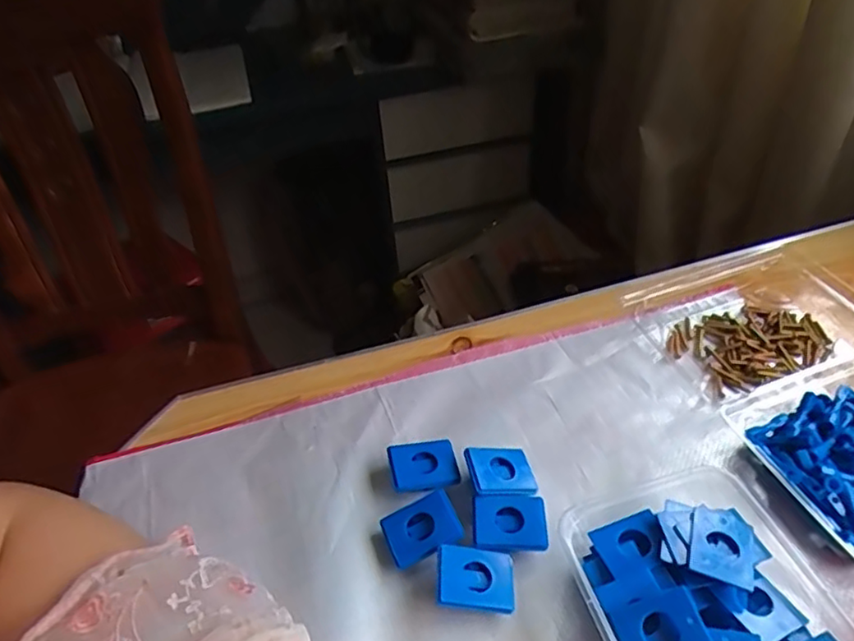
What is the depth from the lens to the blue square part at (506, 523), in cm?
37.3
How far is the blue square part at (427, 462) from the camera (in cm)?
40.4
